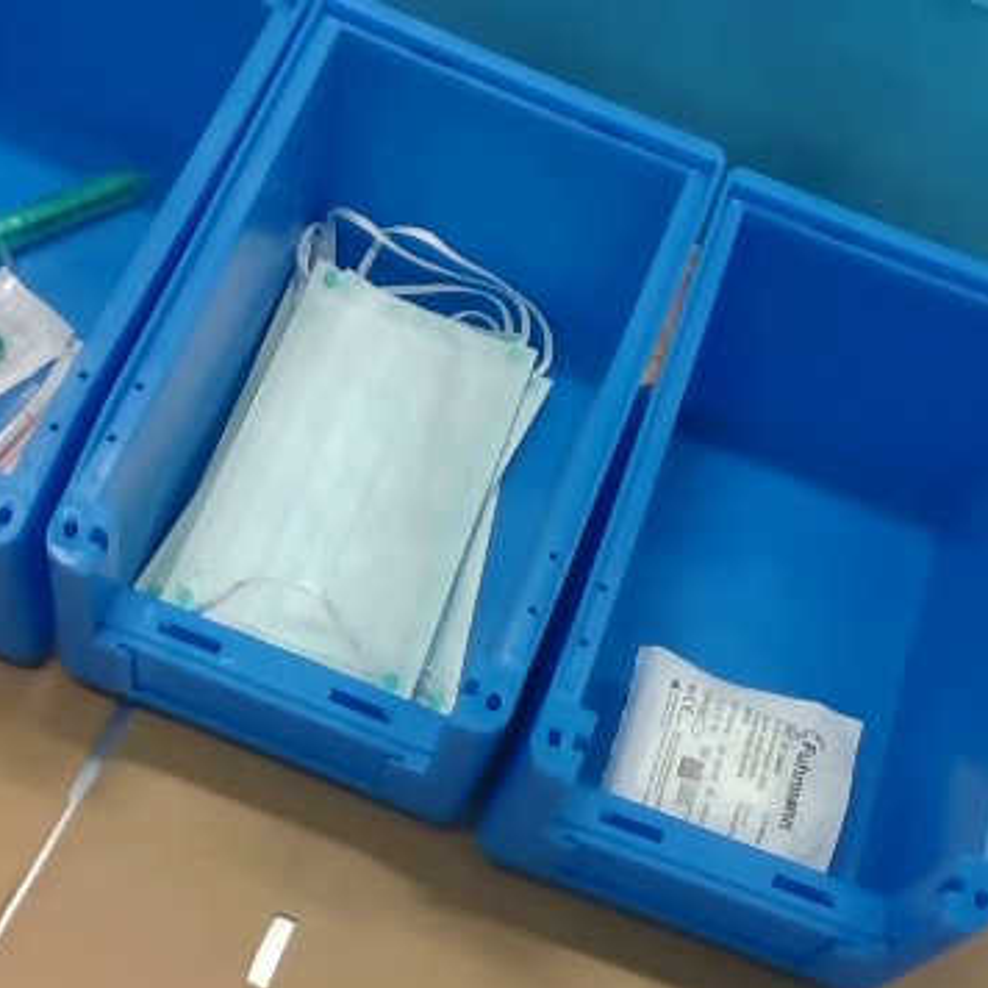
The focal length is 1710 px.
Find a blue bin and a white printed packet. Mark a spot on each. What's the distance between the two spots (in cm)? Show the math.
Blue bin: at (853, 514), depth ~ 69.5 cm
White printed packet: at (753, 764), depth ~ 60.6 cm
Gap in the image plane ~ 11.1 cm
Depth gap = 69.5 - 60.6 = 8.9 cm
Total distance = sqrt(gap in the image plane**2 + depth gap**2) = sqrt(11.1**2 + 8.9**2) = 14.2 cm
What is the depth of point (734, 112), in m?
0.76
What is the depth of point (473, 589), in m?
0.64
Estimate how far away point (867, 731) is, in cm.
65.1
